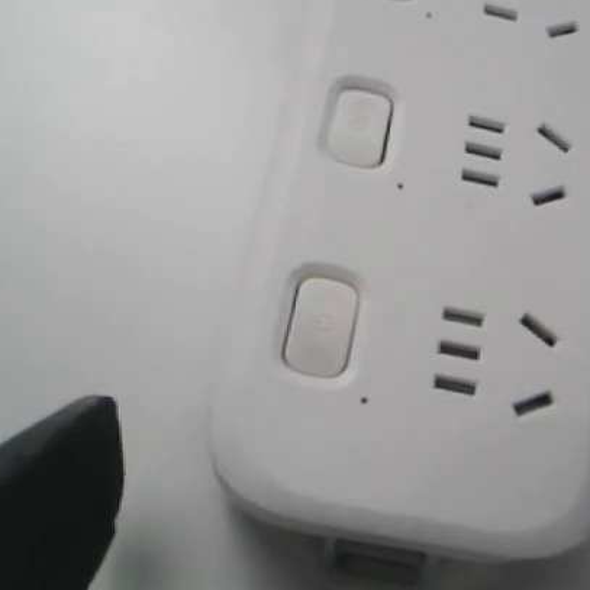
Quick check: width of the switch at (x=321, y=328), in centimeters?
1.2 centimeters
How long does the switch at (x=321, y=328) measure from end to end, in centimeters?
1.9 centimeters
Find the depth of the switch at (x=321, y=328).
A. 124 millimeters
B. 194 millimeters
A.
